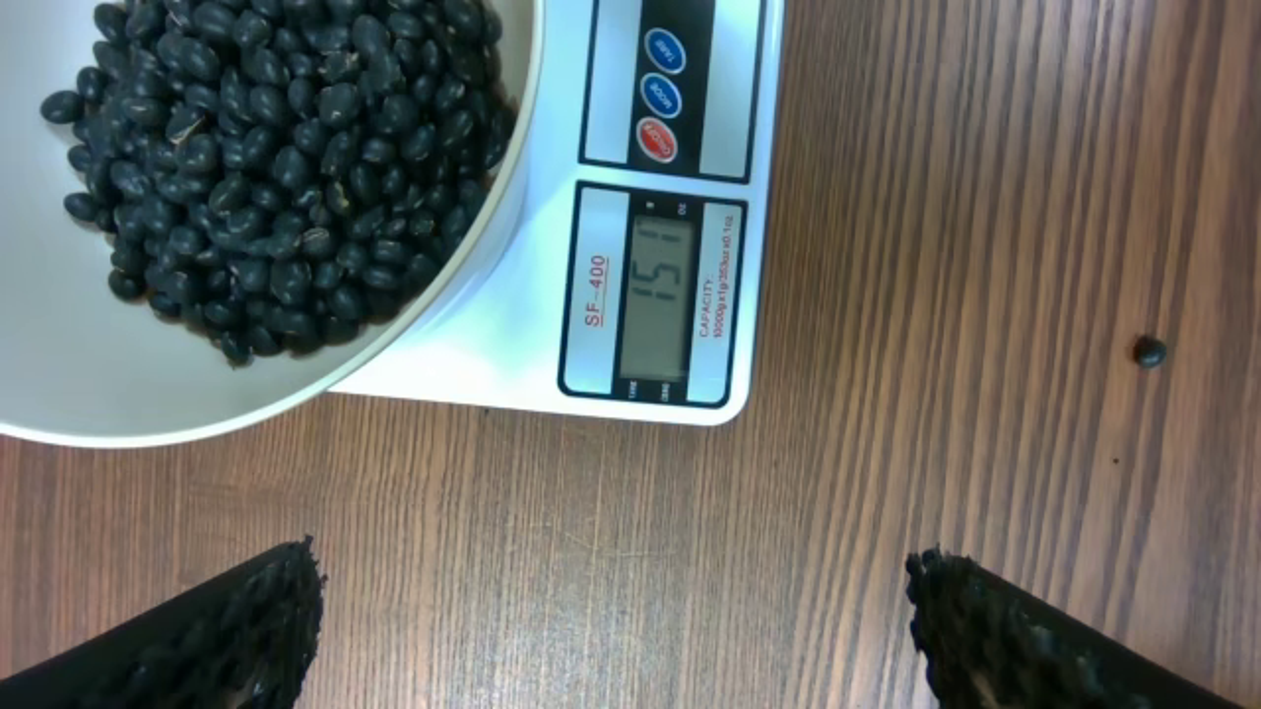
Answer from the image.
The width of the display is 2 cm.
The estimate for the length of the display is 5 cm.
Between the bowl and the display, the one closer to the camera is the bowl.
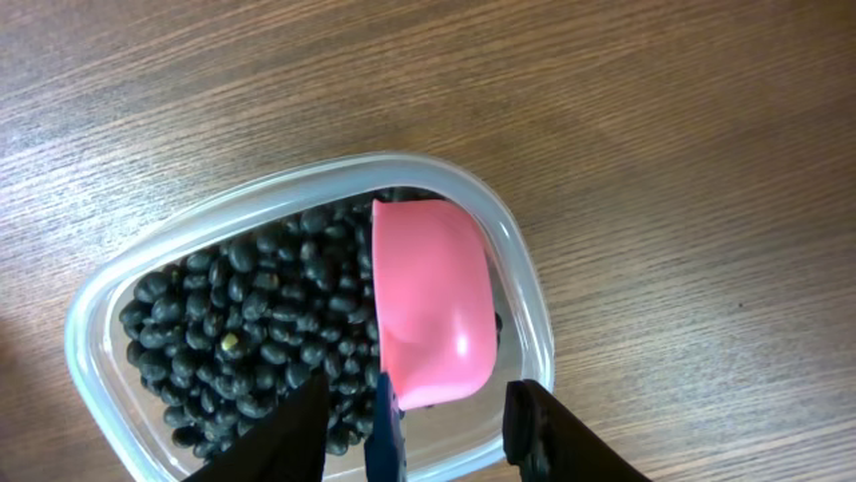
The width of the pink scoop is 4 cm.
The estimate for the length of the pink scoop is 7 cm.
Between the bowl at [452, 430] and the pink scoop, the one closer to the camera is the pink scoop.
